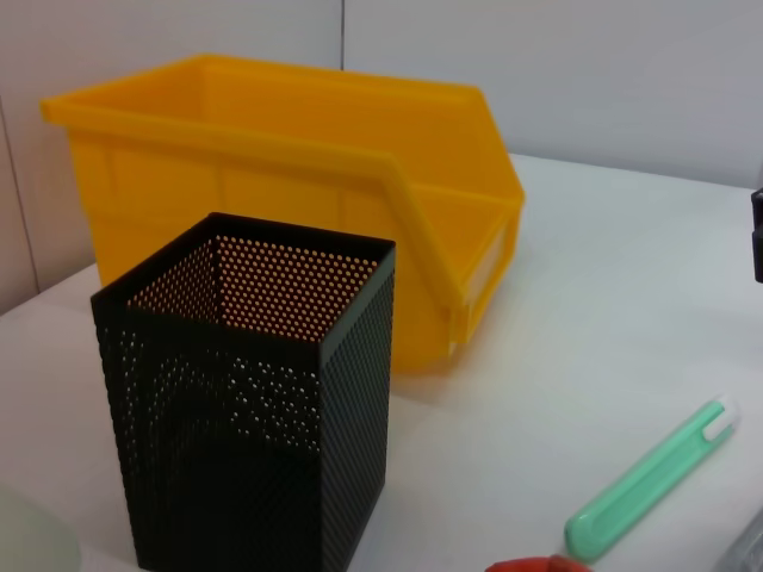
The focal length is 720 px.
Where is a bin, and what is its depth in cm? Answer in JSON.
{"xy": [274, 172], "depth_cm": 31.8}
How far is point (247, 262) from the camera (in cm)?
26.9
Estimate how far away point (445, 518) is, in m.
0.281
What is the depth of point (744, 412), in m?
0.346
